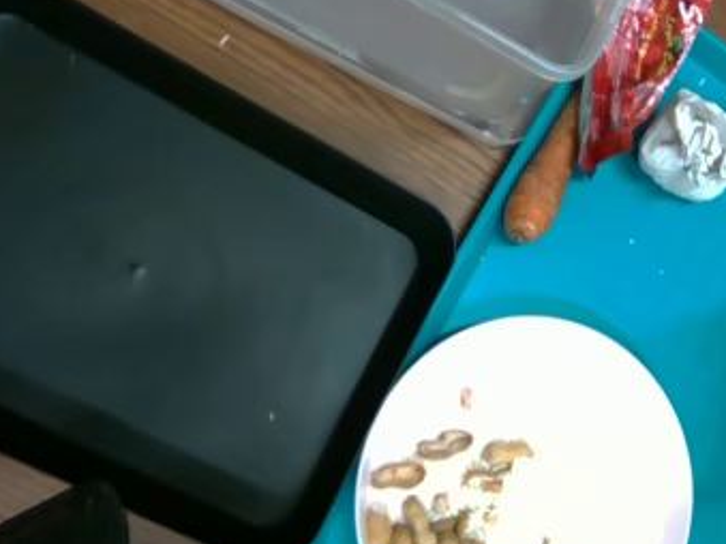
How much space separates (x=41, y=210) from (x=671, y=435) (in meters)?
0.345

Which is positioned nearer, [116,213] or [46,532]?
[46,532]

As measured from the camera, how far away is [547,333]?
1.207 feet

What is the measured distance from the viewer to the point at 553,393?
372mm

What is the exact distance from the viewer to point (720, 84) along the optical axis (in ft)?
1.388

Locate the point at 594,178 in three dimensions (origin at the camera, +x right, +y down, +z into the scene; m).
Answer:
(0.138, -0.056, 0.401)

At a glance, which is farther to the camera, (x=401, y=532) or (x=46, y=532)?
(x=401, y=532)

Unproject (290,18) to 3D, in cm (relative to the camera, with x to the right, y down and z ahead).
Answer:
(-3.8, -13.7, 38.4)

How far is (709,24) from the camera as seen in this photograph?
0.434 metres

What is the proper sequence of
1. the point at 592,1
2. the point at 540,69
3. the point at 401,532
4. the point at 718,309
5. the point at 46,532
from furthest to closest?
1. the point at 718,309
2. the point at 592,1
3. the point at 401,532
4. the point at 540,69
5. the point at 46,532

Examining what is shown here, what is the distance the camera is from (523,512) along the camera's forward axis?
36.0 centimetres

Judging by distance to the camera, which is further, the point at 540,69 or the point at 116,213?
the point at 116,213

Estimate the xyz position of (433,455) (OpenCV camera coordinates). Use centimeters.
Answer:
(3.8, 9.5, 36.1)

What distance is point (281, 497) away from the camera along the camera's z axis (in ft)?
1.158

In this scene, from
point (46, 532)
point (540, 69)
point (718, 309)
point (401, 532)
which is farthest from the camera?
point (718, 309)

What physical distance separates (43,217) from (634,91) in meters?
0.319

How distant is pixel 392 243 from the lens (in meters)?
0.379

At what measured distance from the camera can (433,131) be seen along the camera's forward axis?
0.395 m

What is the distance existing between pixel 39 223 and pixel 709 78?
0.396m

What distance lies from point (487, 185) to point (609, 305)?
0.100 m

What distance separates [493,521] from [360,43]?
0.264 m

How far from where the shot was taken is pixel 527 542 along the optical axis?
0.357 metres

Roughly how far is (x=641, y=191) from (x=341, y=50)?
0.638 feet
